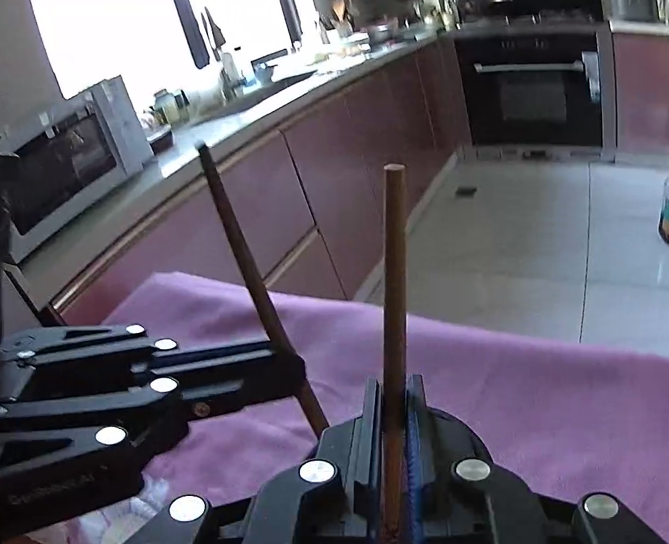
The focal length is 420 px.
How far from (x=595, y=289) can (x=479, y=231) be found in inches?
23.15

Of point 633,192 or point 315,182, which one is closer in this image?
point 315,182

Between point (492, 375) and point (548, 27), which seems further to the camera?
point (548, 27)

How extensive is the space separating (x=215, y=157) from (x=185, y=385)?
83.6cm

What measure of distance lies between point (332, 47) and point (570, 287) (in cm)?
147.3

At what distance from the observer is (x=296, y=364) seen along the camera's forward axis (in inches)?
5.17

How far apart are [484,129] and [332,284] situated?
140.3 centimetres

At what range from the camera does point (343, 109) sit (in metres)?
1.29

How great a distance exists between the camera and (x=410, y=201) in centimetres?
180.8

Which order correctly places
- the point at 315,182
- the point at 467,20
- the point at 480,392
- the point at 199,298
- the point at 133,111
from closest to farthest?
the point at 480,392 → the point at 199,298 → the point at 133,111 → the point at 315,182 → the point at 467,20

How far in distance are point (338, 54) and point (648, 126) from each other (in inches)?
62.11

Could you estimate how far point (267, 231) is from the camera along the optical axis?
1037 millimetres

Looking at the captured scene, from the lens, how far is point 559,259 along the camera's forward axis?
4.563 ft

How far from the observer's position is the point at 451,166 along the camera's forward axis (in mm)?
2211

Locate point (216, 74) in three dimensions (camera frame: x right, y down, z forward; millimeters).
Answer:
(-458, -732, 1387)

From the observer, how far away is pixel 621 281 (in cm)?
119.5

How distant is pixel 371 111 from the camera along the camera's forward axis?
1.44 m

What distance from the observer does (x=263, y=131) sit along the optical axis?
998mm

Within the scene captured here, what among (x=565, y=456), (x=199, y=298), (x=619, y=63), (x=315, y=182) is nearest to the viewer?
(x=565, y=456)

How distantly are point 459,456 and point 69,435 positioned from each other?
90 millimetres

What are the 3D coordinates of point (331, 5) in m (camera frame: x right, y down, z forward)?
(-0.063, -1.449, 1.933)

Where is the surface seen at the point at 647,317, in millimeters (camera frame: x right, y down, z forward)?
(982, 138, 1037)

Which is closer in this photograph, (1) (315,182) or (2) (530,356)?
(2) (530,356)
